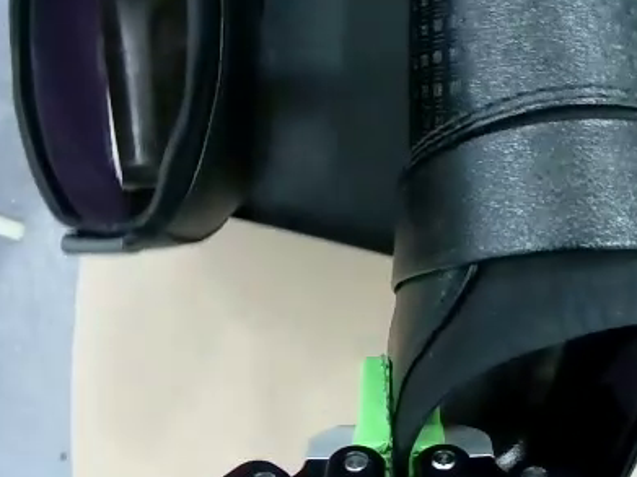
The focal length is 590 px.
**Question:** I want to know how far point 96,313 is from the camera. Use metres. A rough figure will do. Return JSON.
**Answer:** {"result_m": 0.33}

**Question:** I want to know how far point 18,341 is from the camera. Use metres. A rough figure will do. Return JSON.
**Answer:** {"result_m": 1.32}

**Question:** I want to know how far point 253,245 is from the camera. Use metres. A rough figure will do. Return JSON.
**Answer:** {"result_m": 0.31}

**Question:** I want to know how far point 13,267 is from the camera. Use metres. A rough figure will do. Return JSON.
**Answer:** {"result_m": 1.30}

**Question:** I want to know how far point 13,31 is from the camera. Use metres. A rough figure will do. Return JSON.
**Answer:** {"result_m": 0.16}

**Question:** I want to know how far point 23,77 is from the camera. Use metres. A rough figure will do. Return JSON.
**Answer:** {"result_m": 0.16}

